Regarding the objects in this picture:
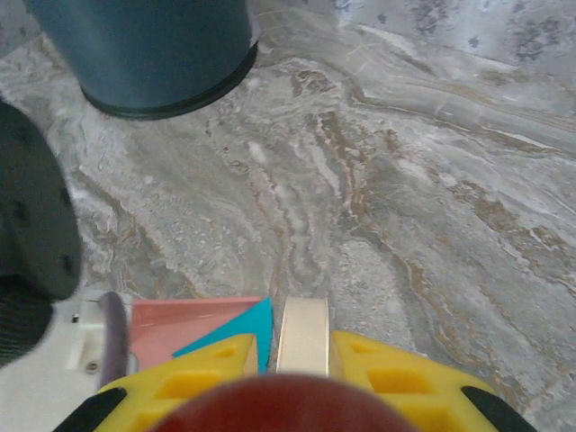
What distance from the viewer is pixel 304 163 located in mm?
351

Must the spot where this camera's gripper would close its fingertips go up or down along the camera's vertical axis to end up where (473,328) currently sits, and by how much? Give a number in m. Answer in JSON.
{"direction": "down", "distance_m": 0.047}

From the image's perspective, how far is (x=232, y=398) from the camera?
0.061m

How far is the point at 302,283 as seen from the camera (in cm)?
28.6

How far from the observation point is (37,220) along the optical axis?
0.293 feet

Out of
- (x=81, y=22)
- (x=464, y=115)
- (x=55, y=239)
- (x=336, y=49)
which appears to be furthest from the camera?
(x=336, y=49)

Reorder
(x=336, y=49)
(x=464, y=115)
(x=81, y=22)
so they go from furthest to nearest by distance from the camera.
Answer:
1. (x=336, y=49)
2. (x=464, y=115)
3. (x=81, y=22)

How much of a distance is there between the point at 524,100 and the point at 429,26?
142mm

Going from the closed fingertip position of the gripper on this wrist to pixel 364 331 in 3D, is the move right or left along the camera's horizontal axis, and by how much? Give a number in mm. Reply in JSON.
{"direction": "right", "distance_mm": 55}

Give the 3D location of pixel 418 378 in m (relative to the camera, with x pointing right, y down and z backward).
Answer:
(0.025, 0.032, -0.069)

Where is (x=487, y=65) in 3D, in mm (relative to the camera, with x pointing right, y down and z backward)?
(230, -175, -404)

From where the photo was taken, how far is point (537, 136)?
0.343m

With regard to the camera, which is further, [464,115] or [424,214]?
[464,115]

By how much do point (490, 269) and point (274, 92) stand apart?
0.954 ft

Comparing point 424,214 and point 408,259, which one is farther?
point 424,214

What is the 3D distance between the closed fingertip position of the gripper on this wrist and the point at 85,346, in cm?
11.4

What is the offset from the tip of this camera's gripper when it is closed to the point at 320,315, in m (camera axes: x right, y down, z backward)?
(0.008, -0.008, -0.003)

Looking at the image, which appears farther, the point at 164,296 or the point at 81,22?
the point at 81,22

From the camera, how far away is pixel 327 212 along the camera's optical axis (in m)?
0.319

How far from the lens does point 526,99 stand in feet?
1.216

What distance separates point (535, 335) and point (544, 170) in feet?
0.521

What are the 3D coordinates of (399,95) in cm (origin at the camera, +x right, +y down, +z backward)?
(12.3, -13.4, -39.0)

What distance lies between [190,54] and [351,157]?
19.8cm

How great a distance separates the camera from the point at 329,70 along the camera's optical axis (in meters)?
0.423

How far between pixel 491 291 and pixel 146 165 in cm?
34.1

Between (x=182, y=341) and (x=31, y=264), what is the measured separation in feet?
0.640

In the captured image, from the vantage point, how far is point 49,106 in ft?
1.426
